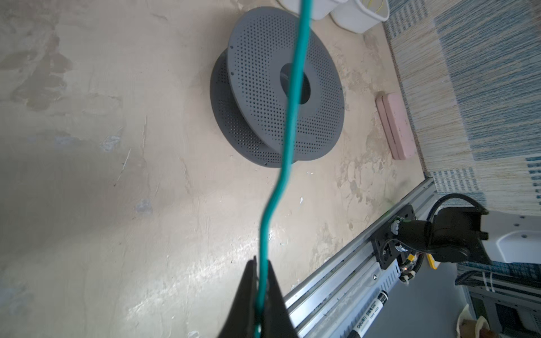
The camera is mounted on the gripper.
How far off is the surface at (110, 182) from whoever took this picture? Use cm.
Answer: 19.3 cm or so.
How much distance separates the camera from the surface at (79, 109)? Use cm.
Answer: About 18.9 cm.
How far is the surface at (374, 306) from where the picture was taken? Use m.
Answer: 0.350 m or so.
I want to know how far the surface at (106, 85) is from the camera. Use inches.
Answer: Its depth is about 8.0 in.
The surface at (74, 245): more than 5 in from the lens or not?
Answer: Yes.
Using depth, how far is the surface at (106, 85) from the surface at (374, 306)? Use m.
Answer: My estimate is 0.519 m.
